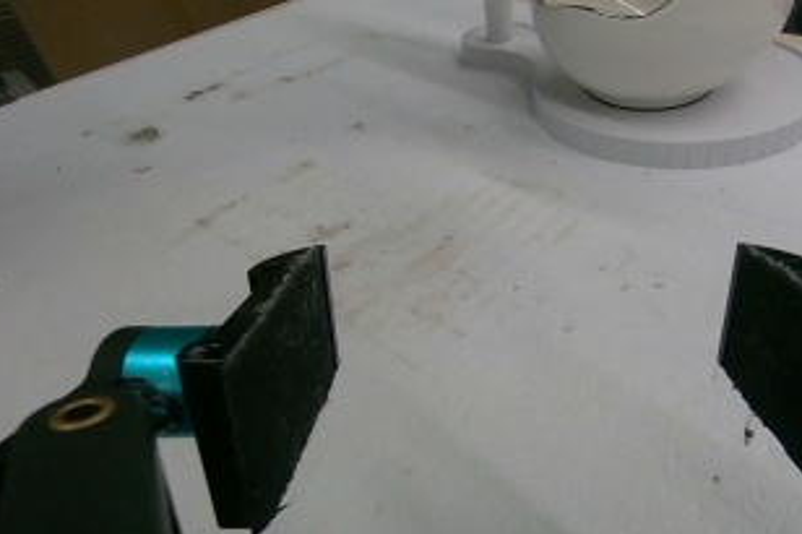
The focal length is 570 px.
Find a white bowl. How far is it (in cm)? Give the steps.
Pixel: (654, 58)
Edges: (548, 54), (756, 54)
Apparent size = 756 - 548 = 208 px
Actual size ≈ 10.6 cm
Distance from the camera = focal length × actual size / apparent size = 570 × 10.6 / 208 = 29.0 cm
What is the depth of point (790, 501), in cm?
15.9
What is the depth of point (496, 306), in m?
0.23
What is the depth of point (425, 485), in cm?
17.6
